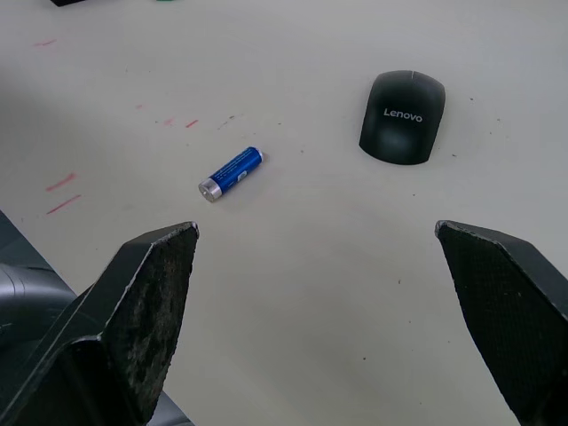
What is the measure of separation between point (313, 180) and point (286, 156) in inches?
1.19

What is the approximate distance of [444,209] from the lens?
21.2cm

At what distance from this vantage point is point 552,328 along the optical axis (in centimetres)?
5.8

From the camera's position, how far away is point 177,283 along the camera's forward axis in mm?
84

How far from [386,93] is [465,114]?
77 mm

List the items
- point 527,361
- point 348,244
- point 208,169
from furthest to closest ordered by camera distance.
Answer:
point 208,169
point 348,244
point 527,361

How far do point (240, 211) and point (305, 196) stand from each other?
0.044 meters

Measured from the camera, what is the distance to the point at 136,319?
6.3 centimetres

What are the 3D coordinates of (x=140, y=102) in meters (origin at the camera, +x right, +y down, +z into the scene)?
(-0.118, -0.094, 0.292)

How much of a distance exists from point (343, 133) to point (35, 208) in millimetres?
223

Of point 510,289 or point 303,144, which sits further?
point 303,144

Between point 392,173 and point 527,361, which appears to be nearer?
point 527,361

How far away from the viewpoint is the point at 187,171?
24.3 cm

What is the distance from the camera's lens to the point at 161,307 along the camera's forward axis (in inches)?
2.89

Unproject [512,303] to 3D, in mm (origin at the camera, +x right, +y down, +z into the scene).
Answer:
(47, 18, 68)

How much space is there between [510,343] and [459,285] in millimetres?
23

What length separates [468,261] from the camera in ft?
0.279

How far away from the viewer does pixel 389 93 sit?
0.246 meters

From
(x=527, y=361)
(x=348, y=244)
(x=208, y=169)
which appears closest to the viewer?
(x=527, y=361)

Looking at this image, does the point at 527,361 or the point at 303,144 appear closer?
the point at 527,361

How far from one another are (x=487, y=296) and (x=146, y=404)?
3.01 inches

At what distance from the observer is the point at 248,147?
236mm

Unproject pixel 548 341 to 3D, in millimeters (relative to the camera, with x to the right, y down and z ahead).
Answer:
(48, 23, 59)
